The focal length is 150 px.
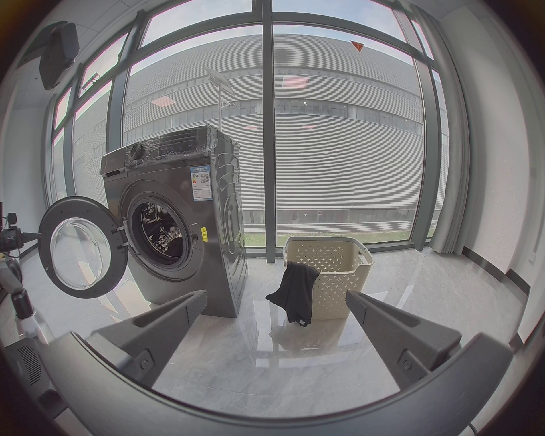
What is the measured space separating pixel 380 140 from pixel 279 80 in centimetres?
85.9

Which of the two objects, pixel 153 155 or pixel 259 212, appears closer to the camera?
pixel 153 155

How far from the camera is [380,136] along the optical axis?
2.946ft

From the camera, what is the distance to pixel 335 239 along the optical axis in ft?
2.469

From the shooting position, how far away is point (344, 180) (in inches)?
40.47

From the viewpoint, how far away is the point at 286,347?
515 millimetres

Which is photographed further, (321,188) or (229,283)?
(321,188)

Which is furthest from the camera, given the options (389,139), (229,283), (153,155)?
(389,139)

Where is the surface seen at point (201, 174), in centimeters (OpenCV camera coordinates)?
(-22.3, -13.7, 43.1)

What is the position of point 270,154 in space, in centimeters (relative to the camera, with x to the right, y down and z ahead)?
(-1.2, -40.1, 89.0)

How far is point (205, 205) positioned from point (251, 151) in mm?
665

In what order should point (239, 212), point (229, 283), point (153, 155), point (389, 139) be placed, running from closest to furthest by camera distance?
point (153, 155) < point (229, 283) < point (239, 212) < point (389, 139)

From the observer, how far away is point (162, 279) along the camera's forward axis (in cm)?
57.9

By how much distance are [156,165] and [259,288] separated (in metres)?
0.837

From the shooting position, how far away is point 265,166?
91.7 cm

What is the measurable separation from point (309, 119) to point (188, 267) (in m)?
1.111

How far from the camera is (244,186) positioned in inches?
41.60

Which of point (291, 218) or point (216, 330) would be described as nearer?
point (216, 330)

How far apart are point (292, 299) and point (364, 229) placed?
3.251ft

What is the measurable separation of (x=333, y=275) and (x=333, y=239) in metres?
0.259

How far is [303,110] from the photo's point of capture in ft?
2.800

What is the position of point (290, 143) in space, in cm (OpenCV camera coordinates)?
(12.5, -50.6, 93.9)

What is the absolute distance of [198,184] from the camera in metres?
0.441
